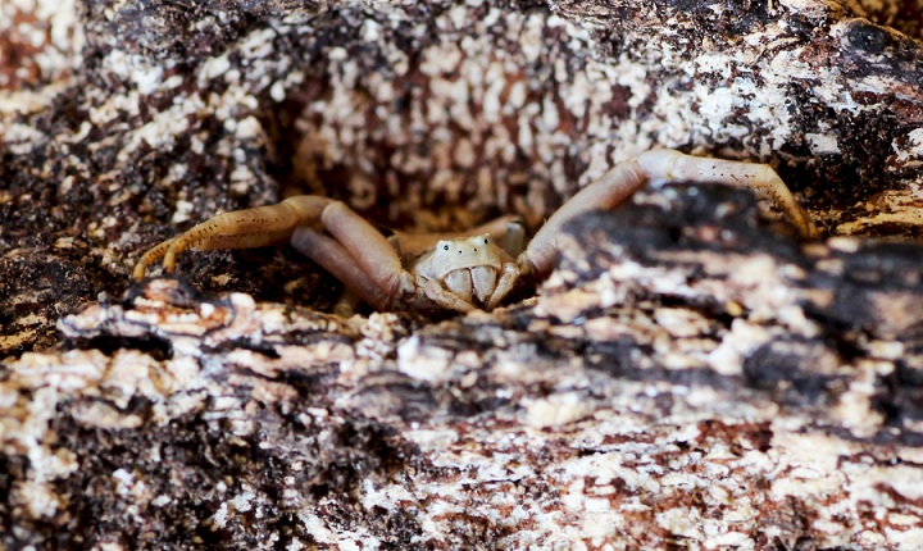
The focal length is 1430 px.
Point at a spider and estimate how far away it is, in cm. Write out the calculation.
Location: (457, 253)
Edge pixels: (133, 273), (790, 196)
Size in pixels = sqrt((790 - 133)^2 + (273 - 196)^2) = 661 px
Physical size ≈ 2.1 cm
Distance = focal length * physical size / size in pixels = 1430 * 2.1 / 661 = 4.5 cm
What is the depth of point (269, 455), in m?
0.041
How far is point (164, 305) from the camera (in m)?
0.040
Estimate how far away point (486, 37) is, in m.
0.051
